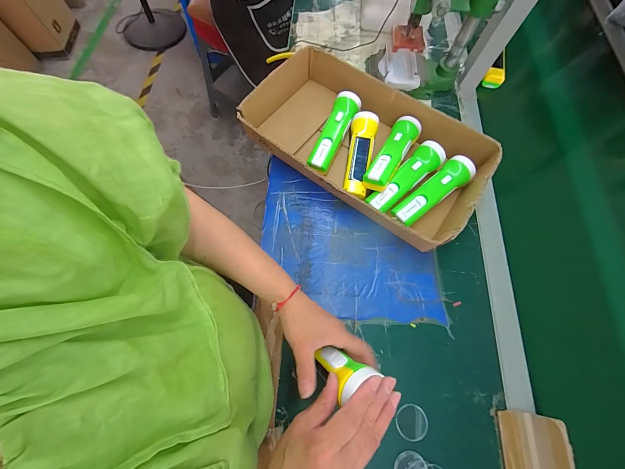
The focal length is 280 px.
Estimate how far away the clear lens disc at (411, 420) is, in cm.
40.2
